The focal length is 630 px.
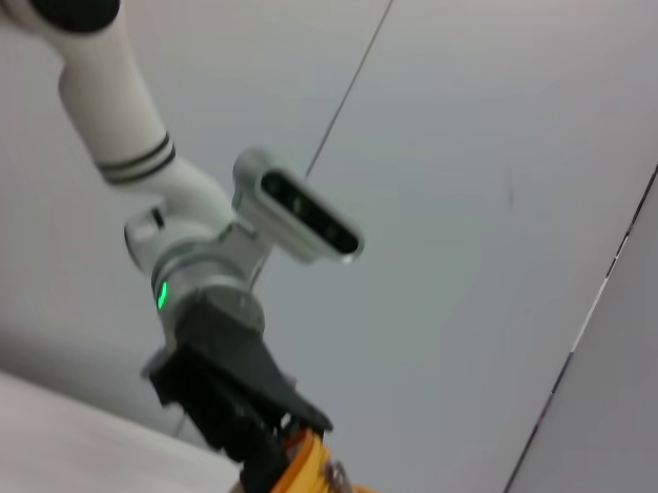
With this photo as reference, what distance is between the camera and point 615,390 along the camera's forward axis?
2.491 ft

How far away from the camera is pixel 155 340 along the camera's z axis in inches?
29.88

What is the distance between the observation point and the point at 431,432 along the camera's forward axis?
856 millimetres

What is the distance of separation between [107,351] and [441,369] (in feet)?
1.393

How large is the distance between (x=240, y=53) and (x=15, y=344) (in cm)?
42.5

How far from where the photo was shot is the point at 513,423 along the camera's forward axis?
2.864 feet

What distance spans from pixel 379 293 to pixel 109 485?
1.278 ft

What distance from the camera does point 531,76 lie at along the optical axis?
0.830m

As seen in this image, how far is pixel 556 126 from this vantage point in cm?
84.3

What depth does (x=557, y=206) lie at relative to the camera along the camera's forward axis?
33.68 inches

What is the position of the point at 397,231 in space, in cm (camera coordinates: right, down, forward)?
(9.0, -1.9, 82.7)

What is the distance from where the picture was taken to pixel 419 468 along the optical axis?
2.808ft

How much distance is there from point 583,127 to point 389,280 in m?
0.329

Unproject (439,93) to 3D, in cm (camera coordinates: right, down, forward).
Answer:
(14.3, -19.8, 82.1)

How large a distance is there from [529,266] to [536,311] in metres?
0.064

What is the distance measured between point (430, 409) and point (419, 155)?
339mm

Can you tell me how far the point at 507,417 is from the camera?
87.4 cm

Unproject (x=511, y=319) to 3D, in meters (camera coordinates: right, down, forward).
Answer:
(0.248, 0.099, 0.866)
